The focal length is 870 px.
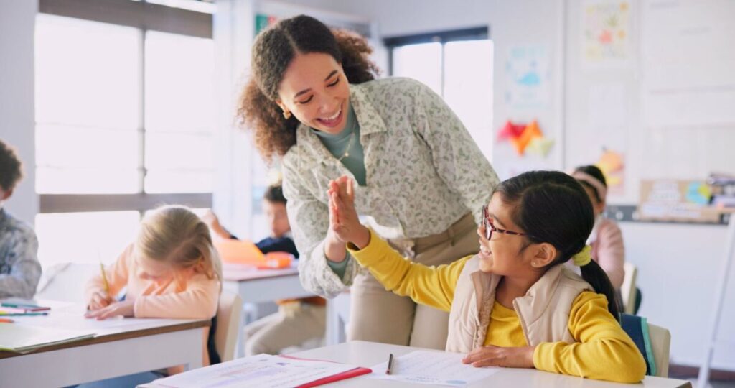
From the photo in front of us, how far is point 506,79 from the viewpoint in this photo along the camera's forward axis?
5.45m

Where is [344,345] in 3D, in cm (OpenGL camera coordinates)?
(-5, -32, -181)

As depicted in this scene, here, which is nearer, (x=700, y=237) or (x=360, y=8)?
(x=700, y=237)

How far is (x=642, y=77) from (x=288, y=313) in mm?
2395

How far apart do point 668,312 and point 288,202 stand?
336 centimetres

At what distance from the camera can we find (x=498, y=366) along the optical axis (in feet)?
5.13

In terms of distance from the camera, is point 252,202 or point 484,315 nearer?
point 484,315

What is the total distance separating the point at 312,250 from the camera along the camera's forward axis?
2.11 meters

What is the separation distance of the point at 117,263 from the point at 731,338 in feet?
11.1

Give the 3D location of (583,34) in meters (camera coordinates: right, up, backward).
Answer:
(1.27, 0.94, -5.11)

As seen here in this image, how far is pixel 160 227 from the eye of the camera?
262 centimetres

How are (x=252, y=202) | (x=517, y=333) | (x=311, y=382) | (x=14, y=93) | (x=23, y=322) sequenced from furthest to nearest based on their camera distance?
(x=252, y=202) > (x=14, y=93) > (x=23, y=322) > (x=517, y=333) > (x=311, y=382)

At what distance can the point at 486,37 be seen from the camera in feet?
18.6

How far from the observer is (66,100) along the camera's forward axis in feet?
15.3

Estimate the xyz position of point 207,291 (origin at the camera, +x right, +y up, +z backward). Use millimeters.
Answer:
(-458, -279, -2488)

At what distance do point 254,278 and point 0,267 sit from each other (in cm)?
103

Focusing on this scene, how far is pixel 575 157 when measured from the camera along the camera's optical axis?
17.0 ft

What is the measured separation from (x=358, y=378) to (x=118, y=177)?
12.2 ft

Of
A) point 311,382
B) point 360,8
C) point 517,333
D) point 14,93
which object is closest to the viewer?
point 311,382

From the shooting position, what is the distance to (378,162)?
6.68 feet

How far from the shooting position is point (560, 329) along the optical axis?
1.59m

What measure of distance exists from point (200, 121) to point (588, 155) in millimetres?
2364
